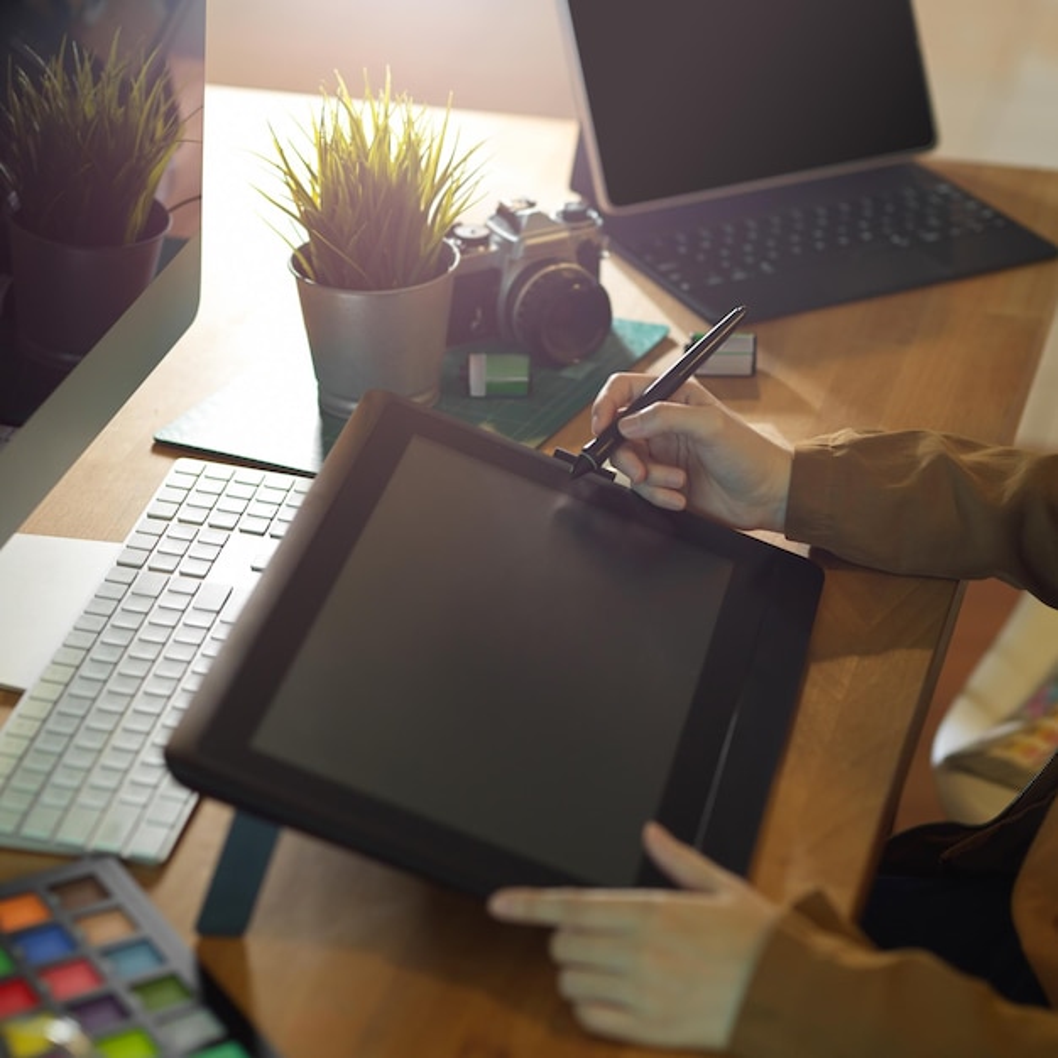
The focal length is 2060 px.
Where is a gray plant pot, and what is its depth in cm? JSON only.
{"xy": [376, 338], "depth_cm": 146.1}
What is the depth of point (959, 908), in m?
1.472
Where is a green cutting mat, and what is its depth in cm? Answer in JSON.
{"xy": [306, 436], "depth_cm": 149.0}
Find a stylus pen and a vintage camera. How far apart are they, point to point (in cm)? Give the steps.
Stylus pen: at (656, 392), depth: about 140.7 cm
Vintage camera: at (533, 281), depth: about 156.1 cm
Difference across the image: about 12.7 cm
Depth difference = 156.1 - 140.7 = 15.4 cm
Total distance = sqrt(difference across the image^2 + depth difference^2) = sqrt(12.7^2 + 15.4^2) = 20.0 cm
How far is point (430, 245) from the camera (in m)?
1.454
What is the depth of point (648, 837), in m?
1.136
